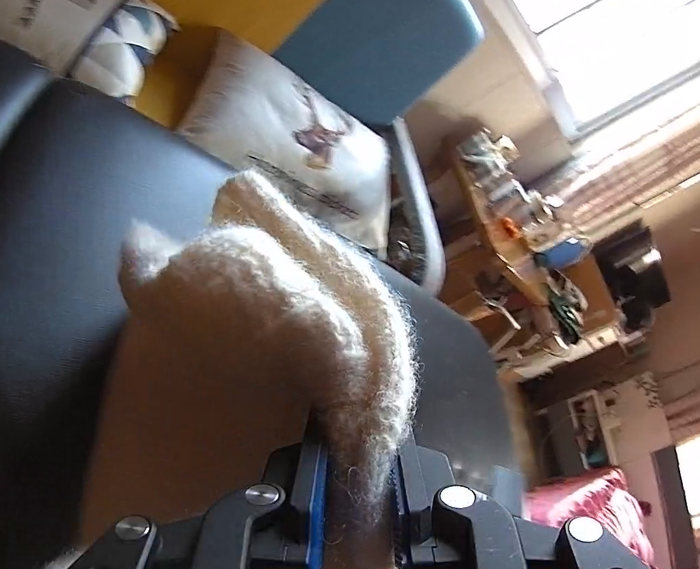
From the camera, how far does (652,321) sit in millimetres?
2131

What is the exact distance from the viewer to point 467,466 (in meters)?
0.58

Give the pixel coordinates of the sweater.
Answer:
[254, 341]

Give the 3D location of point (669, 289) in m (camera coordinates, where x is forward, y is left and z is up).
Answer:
(2.347, -2.254, -0.015)

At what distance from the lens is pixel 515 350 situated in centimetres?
185.9

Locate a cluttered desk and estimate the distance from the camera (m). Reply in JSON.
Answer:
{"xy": [528, 231], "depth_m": 1.477}

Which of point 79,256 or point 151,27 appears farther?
point 151,27

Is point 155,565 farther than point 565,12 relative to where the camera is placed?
No

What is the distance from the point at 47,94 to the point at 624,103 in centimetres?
191.2

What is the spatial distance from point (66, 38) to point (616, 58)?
5.634 ft

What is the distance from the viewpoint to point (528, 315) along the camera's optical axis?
1.69 meters

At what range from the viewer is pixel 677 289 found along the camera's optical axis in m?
2.31

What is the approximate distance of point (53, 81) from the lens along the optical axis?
1.000 feet

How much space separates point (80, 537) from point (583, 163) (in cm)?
184.5

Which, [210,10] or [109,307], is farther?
[210,10]

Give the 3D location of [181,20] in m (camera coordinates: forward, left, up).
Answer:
(0.686, 0.344, 0.542)

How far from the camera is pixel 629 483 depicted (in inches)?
83.86

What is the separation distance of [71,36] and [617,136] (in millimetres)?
1805

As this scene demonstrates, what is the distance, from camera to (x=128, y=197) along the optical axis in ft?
1.09
